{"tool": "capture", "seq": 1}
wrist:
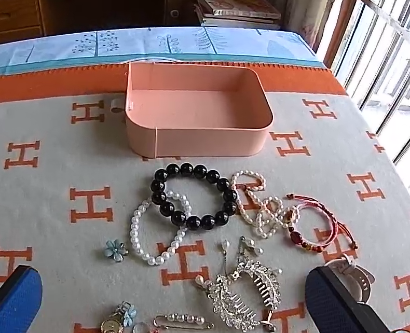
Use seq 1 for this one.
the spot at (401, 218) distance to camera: 14.6 inches
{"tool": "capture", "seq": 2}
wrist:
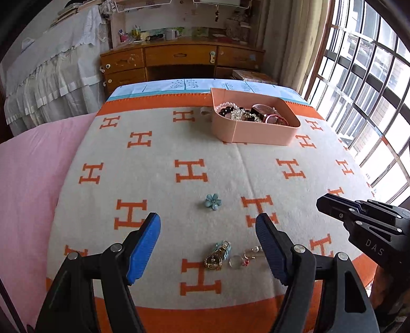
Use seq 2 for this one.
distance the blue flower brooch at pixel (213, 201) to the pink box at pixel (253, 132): 5.8 inches
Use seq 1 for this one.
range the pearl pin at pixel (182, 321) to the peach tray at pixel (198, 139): 7.7 inches
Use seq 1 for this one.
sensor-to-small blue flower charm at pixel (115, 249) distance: 11.3 inches
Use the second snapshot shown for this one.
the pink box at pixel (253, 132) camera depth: 10.7 inches
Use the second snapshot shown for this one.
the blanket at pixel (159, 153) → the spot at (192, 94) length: 8.8 inches
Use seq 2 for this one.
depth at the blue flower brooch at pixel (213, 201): 8.0 inches
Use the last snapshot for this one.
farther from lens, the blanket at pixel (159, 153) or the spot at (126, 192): The blanket at pixel (159, 153)
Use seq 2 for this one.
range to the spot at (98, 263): 2.3 inches
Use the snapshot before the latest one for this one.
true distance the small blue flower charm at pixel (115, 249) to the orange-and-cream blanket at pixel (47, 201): 3.9 inches
